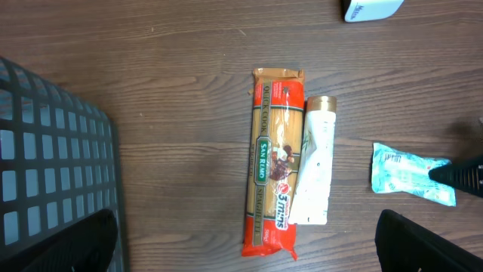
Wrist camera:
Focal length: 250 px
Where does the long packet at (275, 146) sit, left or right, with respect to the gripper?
Right.
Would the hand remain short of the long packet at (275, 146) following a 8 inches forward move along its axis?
Yep.
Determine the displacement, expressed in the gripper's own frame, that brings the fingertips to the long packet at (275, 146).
2.2 inches right, 4.7 inches down and 11.2 inches forward.
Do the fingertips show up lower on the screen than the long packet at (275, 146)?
Yep.
